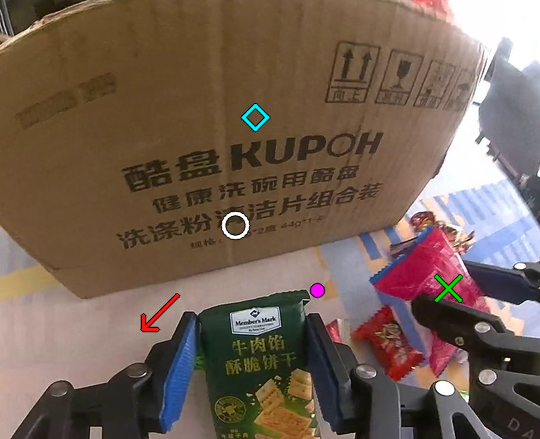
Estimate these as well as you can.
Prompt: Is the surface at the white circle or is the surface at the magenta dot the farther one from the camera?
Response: The surface at the magenta dot

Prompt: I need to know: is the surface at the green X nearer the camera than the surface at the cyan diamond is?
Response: No

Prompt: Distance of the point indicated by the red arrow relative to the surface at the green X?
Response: 6.7 inches

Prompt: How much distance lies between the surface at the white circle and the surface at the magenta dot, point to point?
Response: 2.6 inches

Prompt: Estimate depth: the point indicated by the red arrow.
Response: 5.3 inches

